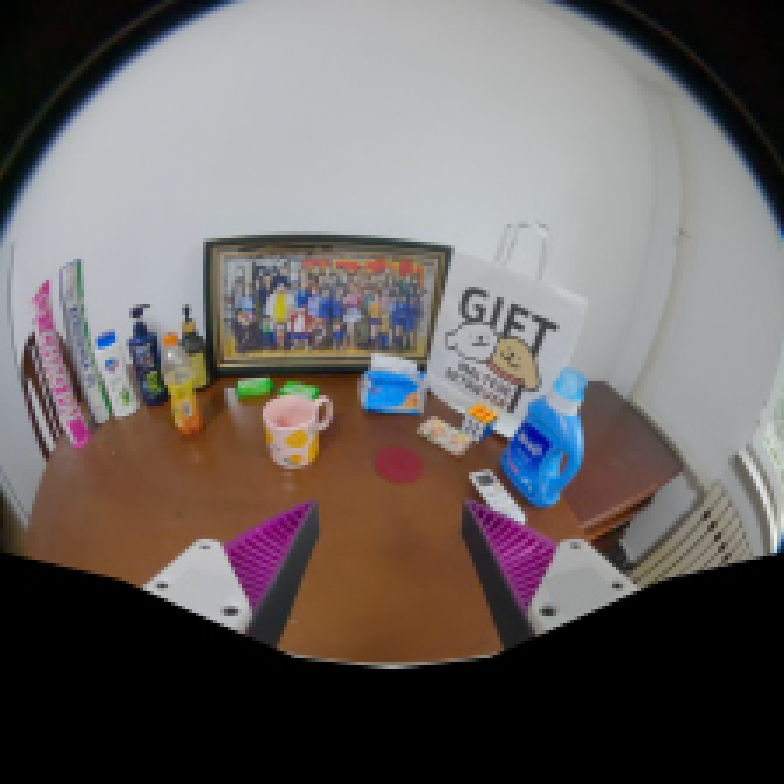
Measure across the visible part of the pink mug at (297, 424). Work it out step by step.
Actual span ≈ 12.6 cm
Edge pixels: (297, 397), (297, 467)
Span in pixels = 467 − 397 = 70 px
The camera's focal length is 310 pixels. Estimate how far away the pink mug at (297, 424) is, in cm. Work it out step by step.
Depth = focal length × actual span / span in pixels = 310 × 12.6 / 70 = 55.8 cm
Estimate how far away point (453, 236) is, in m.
0.75
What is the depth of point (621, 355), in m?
1.19
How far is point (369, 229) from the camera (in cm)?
69.4
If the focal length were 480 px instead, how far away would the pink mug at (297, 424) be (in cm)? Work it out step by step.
Depth = focal length × actual span / span in pixels = 480 × 12.6 / 70 = 86.4 cm
